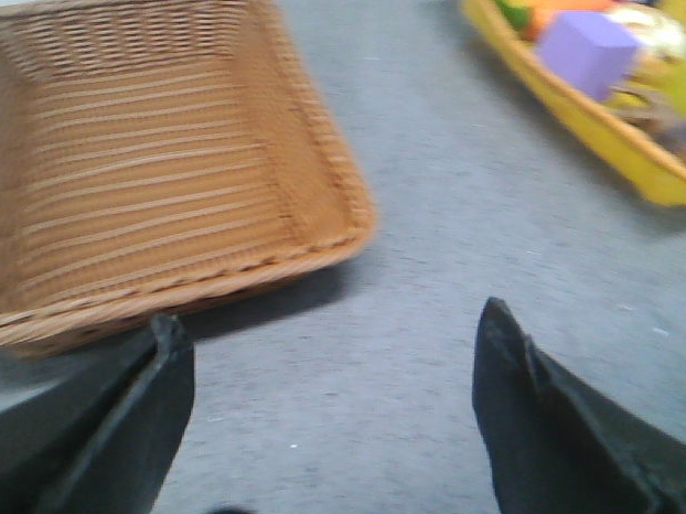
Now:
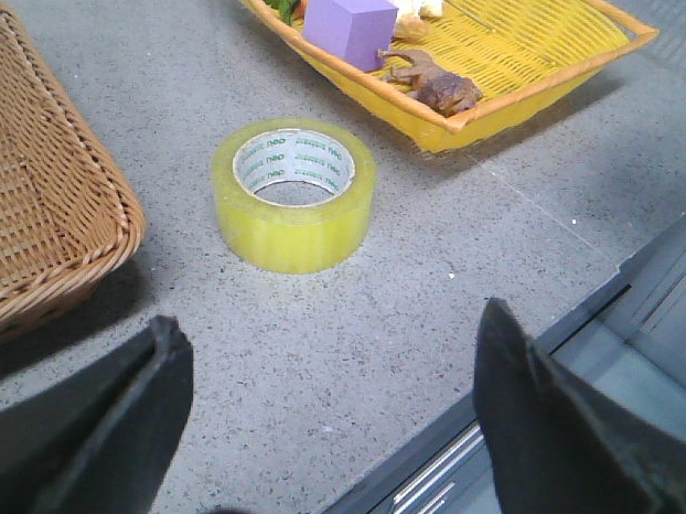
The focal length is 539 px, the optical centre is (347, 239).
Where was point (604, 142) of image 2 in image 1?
out of view
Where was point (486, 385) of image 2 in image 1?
on the gripper
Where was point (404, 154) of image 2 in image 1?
[618, 195]
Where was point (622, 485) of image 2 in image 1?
on the gripper
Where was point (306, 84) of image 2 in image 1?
[519, 106]
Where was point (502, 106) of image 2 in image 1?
out of view
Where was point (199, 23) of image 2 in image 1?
[419, 34]
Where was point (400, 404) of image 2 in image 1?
hidden
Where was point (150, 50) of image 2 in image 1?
[372, 55]
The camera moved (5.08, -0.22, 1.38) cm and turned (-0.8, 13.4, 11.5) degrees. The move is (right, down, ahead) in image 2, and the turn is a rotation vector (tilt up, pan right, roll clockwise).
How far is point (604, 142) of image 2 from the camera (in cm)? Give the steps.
In image 1: out of view, so can't triangulate
Depth ≈ 49.1 cm
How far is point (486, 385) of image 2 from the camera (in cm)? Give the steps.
In image 1: it moves with the camera, so can't triangulate
Depth ≈ 11.0 cm
